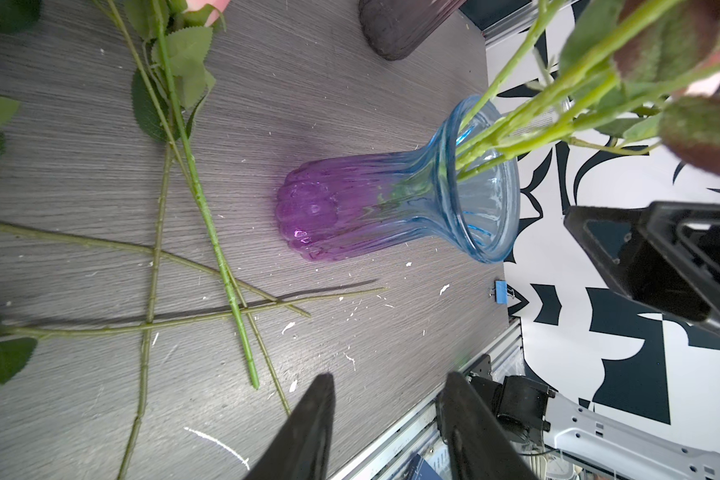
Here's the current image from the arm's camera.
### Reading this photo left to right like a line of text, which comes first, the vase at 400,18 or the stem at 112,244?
The stem.

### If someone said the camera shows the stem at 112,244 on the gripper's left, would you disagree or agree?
Agree.

